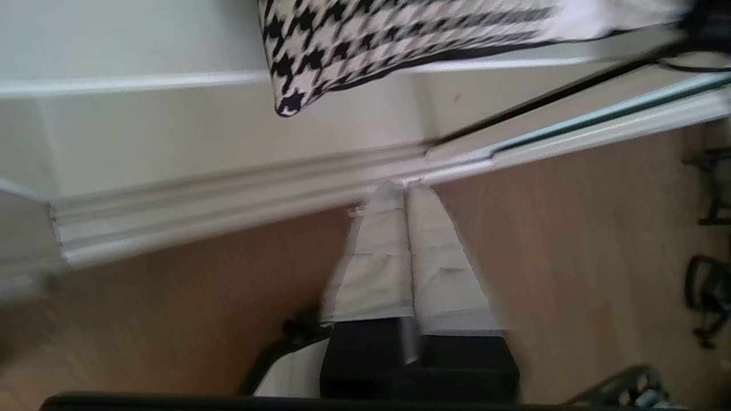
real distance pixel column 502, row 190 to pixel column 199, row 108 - 85.3 centimetres
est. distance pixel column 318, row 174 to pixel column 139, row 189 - 32.9 centimetres
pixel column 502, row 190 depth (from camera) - 113.0 centimetres
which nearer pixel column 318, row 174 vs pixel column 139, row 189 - pixel column 139, row 189
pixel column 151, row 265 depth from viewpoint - 68.7 centimetres
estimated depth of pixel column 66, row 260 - 58.6 centimetres
